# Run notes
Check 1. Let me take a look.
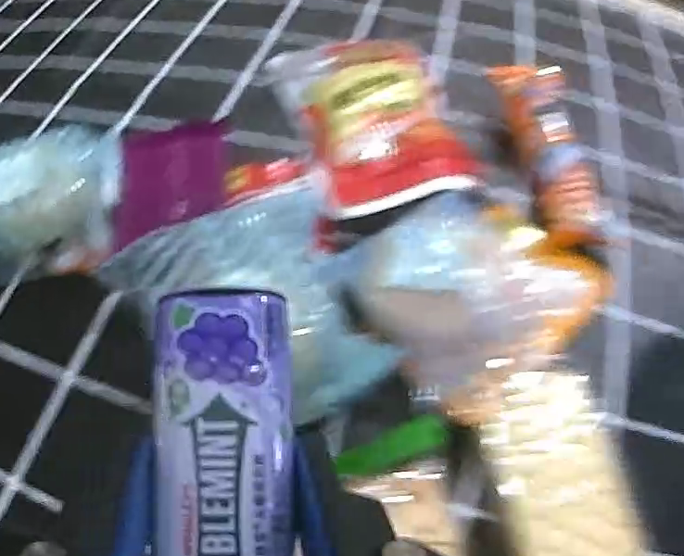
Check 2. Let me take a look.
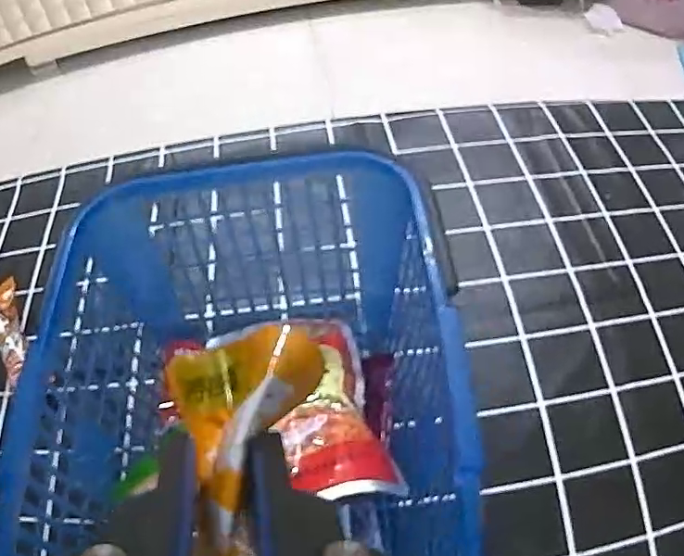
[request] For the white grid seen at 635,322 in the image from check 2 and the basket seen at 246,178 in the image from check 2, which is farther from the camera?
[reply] The white grid is further.
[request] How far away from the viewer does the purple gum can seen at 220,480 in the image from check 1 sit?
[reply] The purple gum can seen at 220,480 in the image from check 1 sits about 101 mm away.
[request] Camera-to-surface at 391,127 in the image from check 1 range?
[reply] The depth is 252 mm.
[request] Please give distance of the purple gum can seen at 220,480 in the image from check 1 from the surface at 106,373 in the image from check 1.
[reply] 120 mm
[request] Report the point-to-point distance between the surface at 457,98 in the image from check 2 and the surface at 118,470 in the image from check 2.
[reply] Looks like 1159 mm.
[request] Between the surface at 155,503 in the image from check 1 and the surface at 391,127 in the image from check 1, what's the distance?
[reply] 198 mm
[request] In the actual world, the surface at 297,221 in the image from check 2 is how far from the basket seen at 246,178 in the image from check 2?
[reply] I get 42 mm.
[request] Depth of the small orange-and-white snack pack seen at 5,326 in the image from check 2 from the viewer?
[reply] Roughly 352 mm.
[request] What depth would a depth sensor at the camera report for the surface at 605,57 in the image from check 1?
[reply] Estimated at 327 mm.
